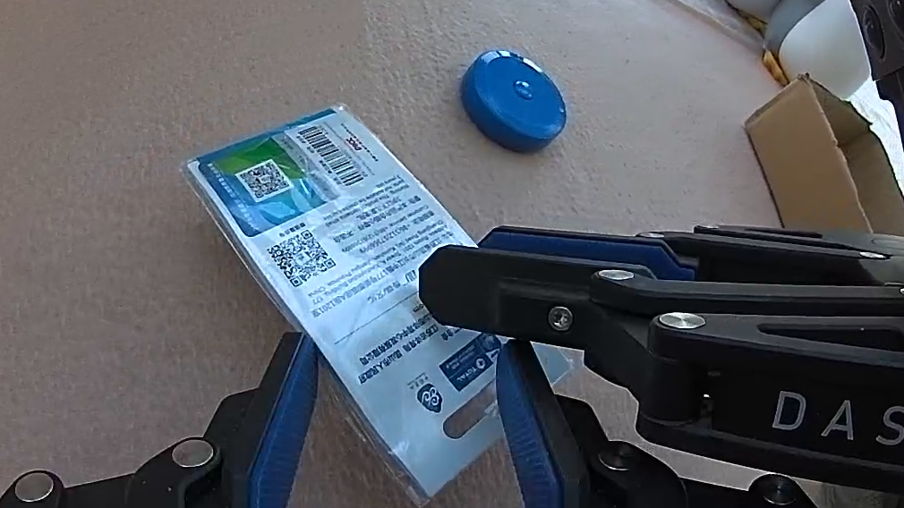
Prompt: Give me the width of the blue round disc, please.
Response: 4.7 centimeters

Prompt: The blue round disc — depth?
Response: 22.9 centimeters

Prompt: I'm wondering how far the blue round disc near (512, 99) is from the cardboard box near (825, 164).
Response: 23.4 centimeters

Prompt: Need depth of the cardboard box from the camera.
Response: 28.3 centimeters

